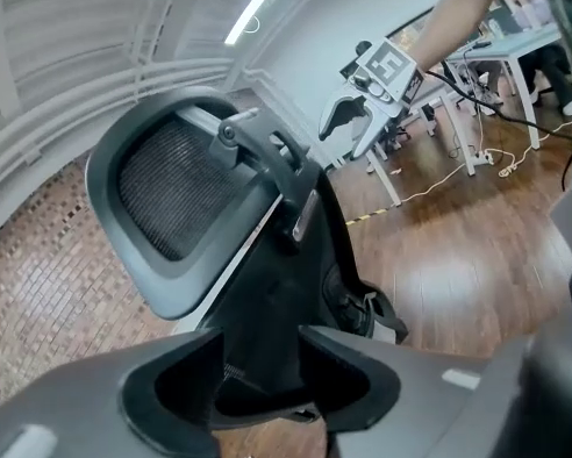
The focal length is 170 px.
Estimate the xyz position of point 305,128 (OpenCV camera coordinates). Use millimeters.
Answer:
(374, -1807, 2965)

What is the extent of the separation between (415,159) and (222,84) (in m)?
2.936

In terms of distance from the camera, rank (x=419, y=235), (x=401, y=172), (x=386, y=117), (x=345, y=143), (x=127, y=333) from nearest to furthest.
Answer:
(x=386, y=117)
(x=127, y=333)
(x=419, y=235)
(x=401, y=172)
(x=345, y=143)

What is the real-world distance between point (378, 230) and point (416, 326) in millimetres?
893

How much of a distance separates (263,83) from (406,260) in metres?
3.343

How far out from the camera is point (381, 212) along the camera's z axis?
1.629 meters

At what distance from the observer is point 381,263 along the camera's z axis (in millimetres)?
1235

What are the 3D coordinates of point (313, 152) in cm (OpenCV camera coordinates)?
(56.5, -153.0, 341.8)

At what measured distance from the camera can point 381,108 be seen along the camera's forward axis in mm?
257

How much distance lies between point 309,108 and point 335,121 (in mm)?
3170

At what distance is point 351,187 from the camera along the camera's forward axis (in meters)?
2.405

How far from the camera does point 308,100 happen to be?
272.0 cm

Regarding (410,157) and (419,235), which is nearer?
(419,235)

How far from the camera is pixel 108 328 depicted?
70.3 centimetres

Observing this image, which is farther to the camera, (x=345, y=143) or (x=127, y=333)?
(x=345, y=143)

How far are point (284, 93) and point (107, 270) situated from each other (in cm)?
342.1

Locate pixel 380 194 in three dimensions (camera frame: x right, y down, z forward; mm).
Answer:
(1039, -384, 1832)

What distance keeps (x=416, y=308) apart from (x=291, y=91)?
11.239 feet

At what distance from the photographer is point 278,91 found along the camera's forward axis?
103.86 inches

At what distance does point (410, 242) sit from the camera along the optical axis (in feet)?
3.824

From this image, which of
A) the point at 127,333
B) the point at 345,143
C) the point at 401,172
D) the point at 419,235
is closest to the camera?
the point at 127,333

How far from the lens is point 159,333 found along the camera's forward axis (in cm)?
94.7
